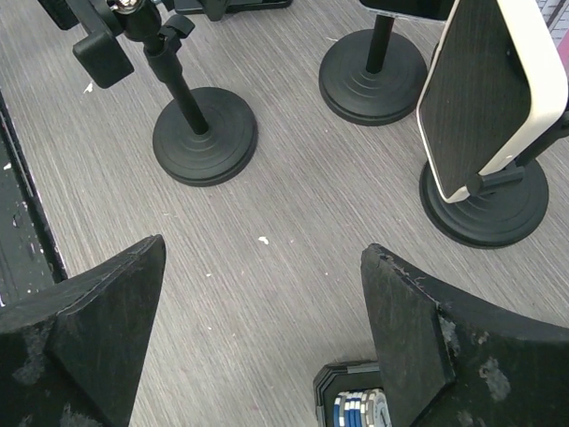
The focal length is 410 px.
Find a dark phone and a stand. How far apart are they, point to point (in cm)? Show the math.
Dark phone: pixel (474, 106), depth ≈ 19.6 cm
Stand: pixel (372, 70), depth ≈ 41.2 cm
Difference in the image plane ≈ 8.8 cm
Depth difference = 41.2 - 19.6 = 21.6 cm
Distance = sqrt(difference in the image plane^2 + depth difference^2) = sqrt(8.8^2 + 21.6^2) = 23.3 cm
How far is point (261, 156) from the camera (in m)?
0.424
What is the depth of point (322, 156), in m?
0.416
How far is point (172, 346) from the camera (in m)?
0.376
